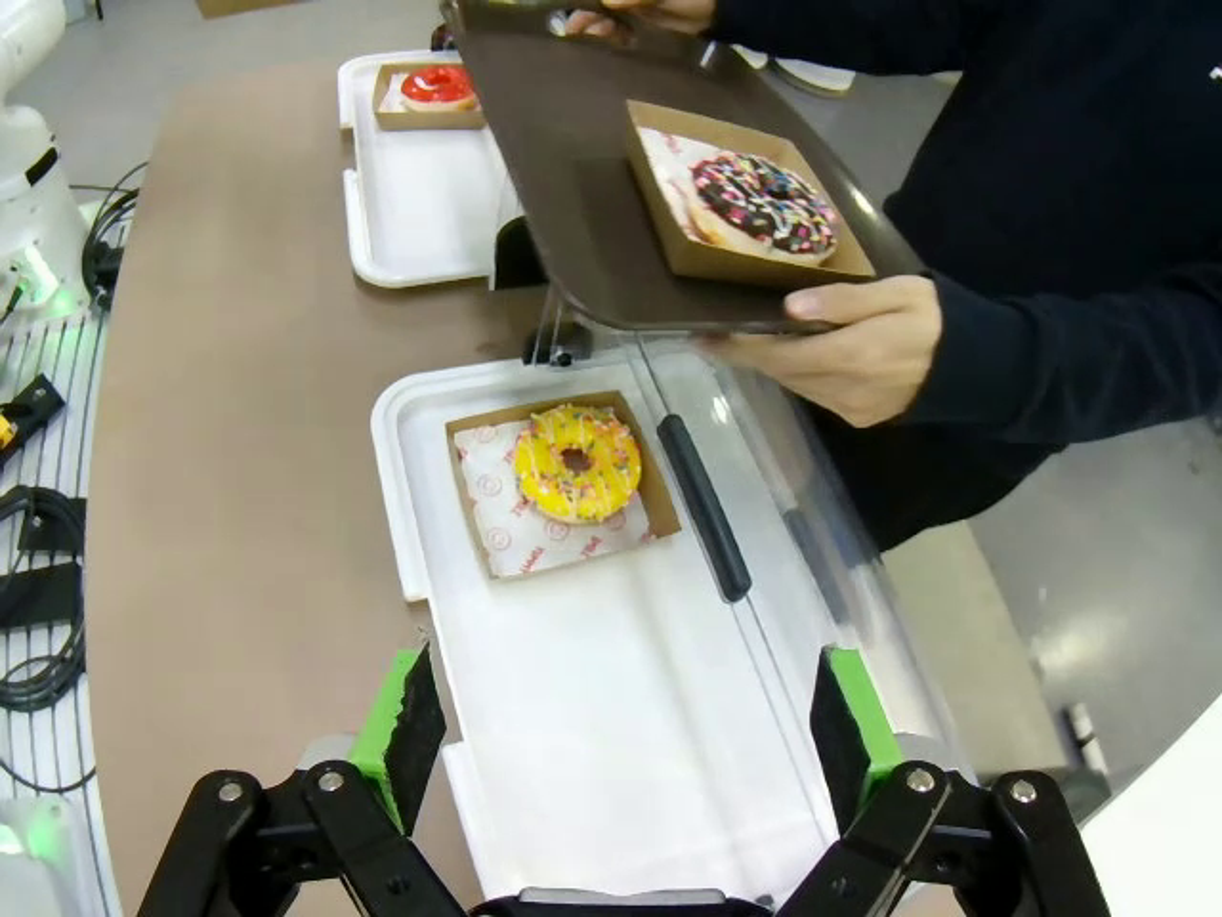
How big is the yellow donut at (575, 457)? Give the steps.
True size ≈ 9.2 cm
Opposite edges: (514, 464), (640, 464)
Size in pixels = 640 - 514 = 126 px
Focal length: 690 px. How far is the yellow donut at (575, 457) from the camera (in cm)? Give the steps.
Depth = focal length × true size / size in pixels = 690 × 9.2 / 126 = 50.4 cm
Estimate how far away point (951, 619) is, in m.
1.559
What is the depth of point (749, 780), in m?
0.435
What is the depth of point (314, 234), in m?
0.619
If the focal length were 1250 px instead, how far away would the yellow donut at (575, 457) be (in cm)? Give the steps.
Depth = focal length × true size / size in pixels = 1250 × 9.2 / 126 = 91.3 cm
